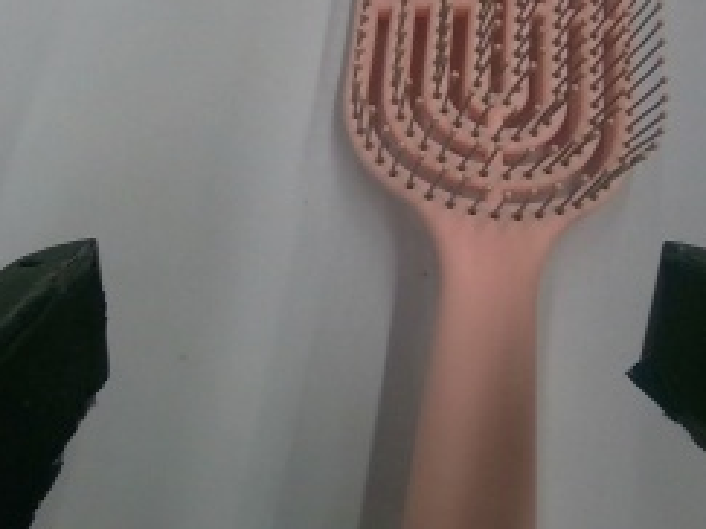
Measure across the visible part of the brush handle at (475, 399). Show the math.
True size ≈ 2.1 cm
Opposite edges: (425, 395), (535, 405)
Size in pixels = √((535 - 425)² + (405 - 395)²) = 110 px
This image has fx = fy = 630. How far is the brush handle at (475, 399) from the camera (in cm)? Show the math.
Distance from the camera = focal length × true size / size in pixels = 630 × 2.1 / 110 = 12.0 cm
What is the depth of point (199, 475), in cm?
14.5
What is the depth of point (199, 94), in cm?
17.0
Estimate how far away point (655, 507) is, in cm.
13.9
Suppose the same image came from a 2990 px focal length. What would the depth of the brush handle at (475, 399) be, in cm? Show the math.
Distance from the camera = focal length × true size / size in pixels = 2990 × 2.1 / 110 = 57.1 cm
